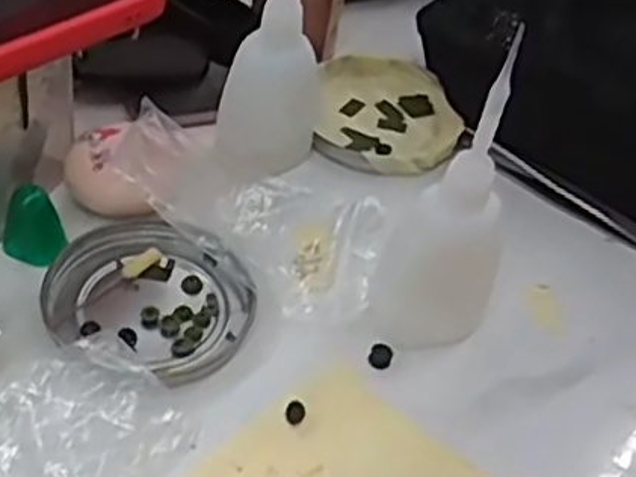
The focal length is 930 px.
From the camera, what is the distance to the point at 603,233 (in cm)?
42.3

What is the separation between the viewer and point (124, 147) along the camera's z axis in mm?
386

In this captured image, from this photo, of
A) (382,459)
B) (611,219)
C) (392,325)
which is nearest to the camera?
(382,459)

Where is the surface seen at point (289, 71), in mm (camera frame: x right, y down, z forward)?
(-12, -69, 393)

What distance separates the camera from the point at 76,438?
0.976ft

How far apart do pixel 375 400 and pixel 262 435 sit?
4.5 centimetres

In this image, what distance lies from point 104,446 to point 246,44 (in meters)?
0.176

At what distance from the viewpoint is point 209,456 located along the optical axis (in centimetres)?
31.3

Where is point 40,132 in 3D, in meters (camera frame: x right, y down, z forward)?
(-0.110, -0.042, 0.366)

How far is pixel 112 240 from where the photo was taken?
0.370 metres

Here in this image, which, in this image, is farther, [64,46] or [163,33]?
[163,33]

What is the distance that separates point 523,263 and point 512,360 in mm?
54

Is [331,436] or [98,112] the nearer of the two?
[331,436]

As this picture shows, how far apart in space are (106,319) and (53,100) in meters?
0.097

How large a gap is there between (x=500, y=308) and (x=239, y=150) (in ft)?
0.425

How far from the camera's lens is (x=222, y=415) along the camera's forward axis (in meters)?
0.323

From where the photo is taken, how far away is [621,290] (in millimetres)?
403

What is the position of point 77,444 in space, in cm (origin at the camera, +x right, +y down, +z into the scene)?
(-7.9, 6.8, 29.7)

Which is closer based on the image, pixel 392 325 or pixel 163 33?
pixel 392 325

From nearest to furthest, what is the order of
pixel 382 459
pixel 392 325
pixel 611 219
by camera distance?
pixel 382 459 → pixel 392 325 → pixel 611 219

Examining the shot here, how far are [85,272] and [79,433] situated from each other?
84 mm

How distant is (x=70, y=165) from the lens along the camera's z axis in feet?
1.259

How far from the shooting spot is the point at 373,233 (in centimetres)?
38.7
